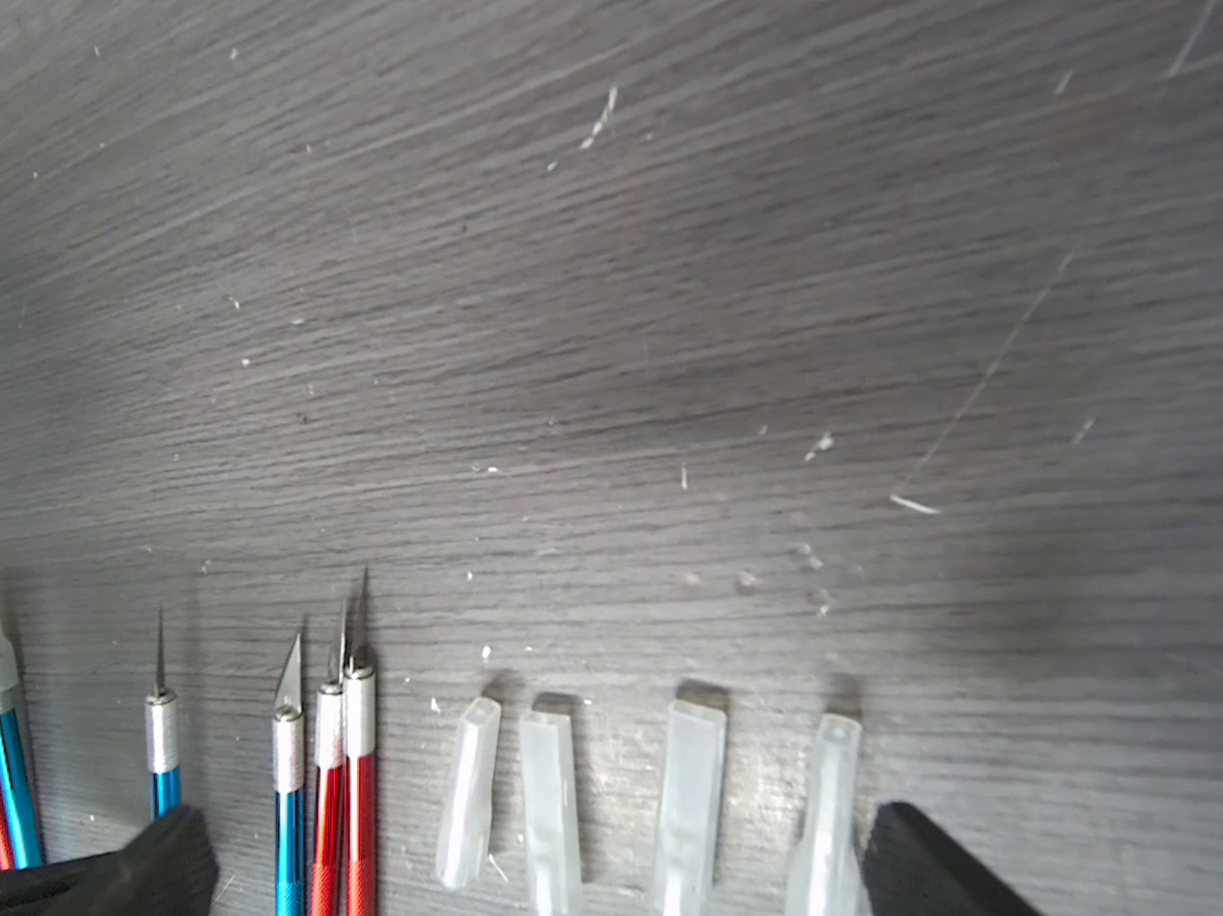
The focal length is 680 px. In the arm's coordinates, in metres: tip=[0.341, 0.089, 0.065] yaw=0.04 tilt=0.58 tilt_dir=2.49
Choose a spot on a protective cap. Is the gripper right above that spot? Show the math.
Protective cap: at (824, 876)
Spot straight below the gripper: (675, 681)
Gap right in the picture: about 0.032 m
Gap up in the picture: about -0.029 m
Picture right, in the arm's axes = (cos(yaw), sin(yaw)) = (cos(0.04), sin(0.04)) = (0.999, 0.040)
Picture up, in the arm's axes = (-sin(yaw), cos(yaw)) = (-0.040, 0.999)
Move = gap right * picture right + gap up * picture up = 0.032 * (0.999, 0.040) + (-0.029) * (-0.040, 0.999) = (0.033, -0.028) m
Target = tip + move = (0.341, 0.089) + (0.033, -0.028) = (0.374, 0.061) m
Length of the move = sqrt(0.033^2 + (-0.028)^2) = 0.043 m
Lined up (within 0.02 m)? 0.043 >= 0.02, so no
